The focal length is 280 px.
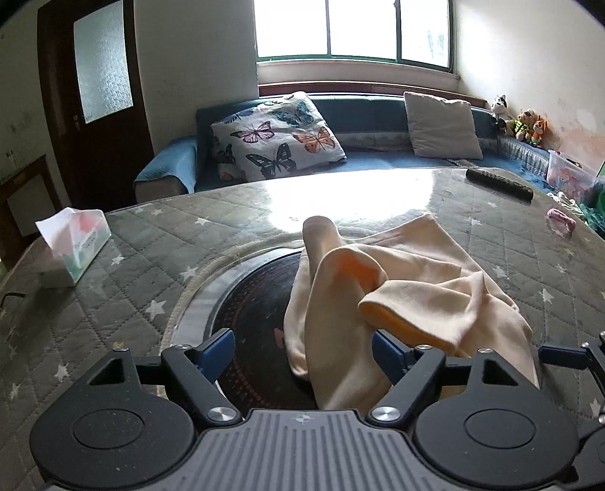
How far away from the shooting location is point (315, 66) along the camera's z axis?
199.8 centimetres

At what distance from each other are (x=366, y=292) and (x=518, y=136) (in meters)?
2.365

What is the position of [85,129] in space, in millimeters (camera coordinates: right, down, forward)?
(-1743, -1080, 1522)

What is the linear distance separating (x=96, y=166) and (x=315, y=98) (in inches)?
69.56

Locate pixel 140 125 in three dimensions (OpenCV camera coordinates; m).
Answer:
(-1.169, -0.996, 1.561)

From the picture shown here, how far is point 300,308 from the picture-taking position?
0.258 m

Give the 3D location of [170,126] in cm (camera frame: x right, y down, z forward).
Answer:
(-91.0, -94.0, 157.8)

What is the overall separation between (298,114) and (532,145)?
1.809 meters

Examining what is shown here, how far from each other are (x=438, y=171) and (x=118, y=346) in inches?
25.07

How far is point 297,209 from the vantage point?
0.411m

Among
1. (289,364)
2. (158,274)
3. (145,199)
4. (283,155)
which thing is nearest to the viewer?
(289,364)

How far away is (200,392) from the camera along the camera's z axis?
0.070 metres

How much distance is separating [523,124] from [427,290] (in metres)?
2.400

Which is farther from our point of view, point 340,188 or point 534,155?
point 534,155

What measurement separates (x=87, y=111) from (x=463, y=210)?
2626 millimetres

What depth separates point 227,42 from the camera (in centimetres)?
132.6

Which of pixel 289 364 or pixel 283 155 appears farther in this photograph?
pixel 283 155

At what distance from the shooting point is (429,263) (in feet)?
0.941

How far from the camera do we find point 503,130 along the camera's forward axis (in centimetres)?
169.7

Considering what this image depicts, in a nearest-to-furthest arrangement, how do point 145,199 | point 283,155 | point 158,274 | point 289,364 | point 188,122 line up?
point 289,364 < point 158,274 < point 145,199 < point 283,155 < point 188,122

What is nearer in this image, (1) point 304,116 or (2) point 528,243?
(2) point 528,243

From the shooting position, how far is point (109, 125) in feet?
5.098

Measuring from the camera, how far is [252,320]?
0.838 ft
